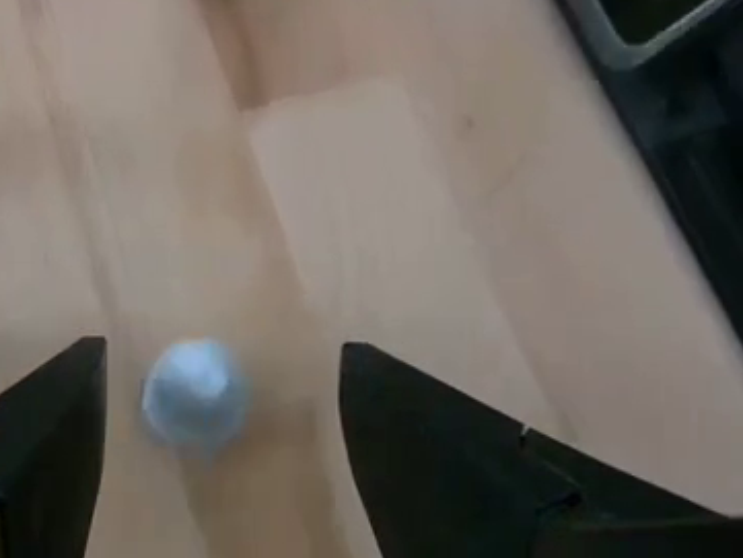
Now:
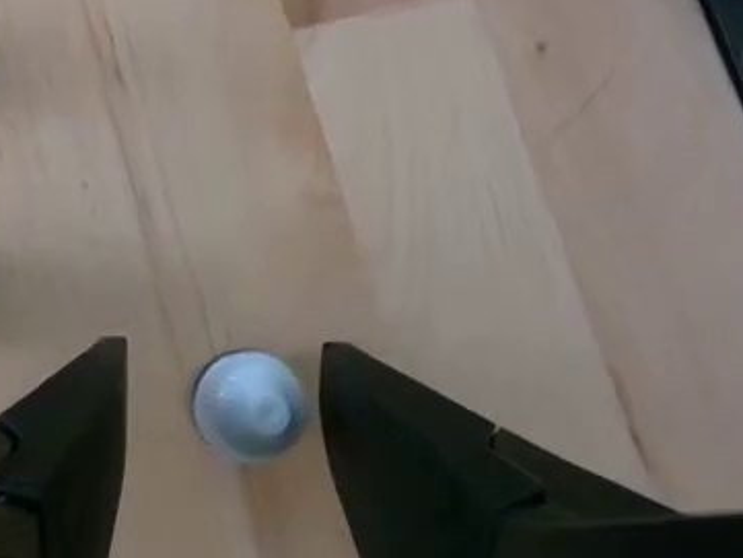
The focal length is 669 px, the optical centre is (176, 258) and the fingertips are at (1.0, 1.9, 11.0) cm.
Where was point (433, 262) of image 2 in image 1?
[378, 316]
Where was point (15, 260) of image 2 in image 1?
out of view
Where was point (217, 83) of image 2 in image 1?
[170, 161]
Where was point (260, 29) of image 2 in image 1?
[210, 113]
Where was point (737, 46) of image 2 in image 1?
[637, 120]
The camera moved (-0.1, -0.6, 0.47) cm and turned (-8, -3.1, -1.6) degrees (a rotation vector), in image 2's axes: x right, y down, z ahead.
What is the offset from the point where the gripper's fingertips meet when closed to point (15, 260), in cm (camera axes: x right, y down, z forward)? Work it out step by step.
Match in image 1: out of view, so can't triangulate
Depth by eye ≈ 14.6 cm
Right of the camera = (x - centre x) × depth / focal length = (15 - 176) × 14.6 / 669 = -3.5 cm
Down from the camera = (y - centre y) × depth / focal length = (260 - 258) × 14.6 / 669 = 0.0 cm
From the fingertips = (right, down, depth) - fingertips = (-3.5, 0.0, 14.6) - (1.0, 1.9, 11.0) = (-4.5, -1.9, 3.6) cm
Would the fingertips close on that exact spot? no
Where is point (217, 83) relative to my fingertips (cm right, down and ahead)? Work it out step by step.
Match in image 1: (170, 161)
Lens distortion: small
With the camera's turn undone = (170, 161) rotated by (8, 3.1, 1.6) degrees = (211, 63)
Parallax in y = 63 - 83 = -20 px
Pixels from centre = 63 - 258 = -195 px
Depth = (focal length × move down - pixels from centre × move ahead) / parallax = (669 × (-0.6) - (-195) × 0.47) / (-20) = (-401.4 - (-91.65)) / (-20) = -309.75 / (-20) = 15.5 cm
Right of the camera = (x - centre x) × depth / focal length = (217 - 176) × 15.5 / 669 = 0.9 cm
Down from the camera = (y - centre y) × depth / focal length = (83 - 258) × 15.5 / 669 = -4.1 cm
From the fingertips = (right, down, depth) - fingertips = (0.9, -4.1, 15.5) - (1.0, 1.9, 11.0) = (-0.1, -6.0, 4.5) cm
Would the fingertips close on that exact spot? no
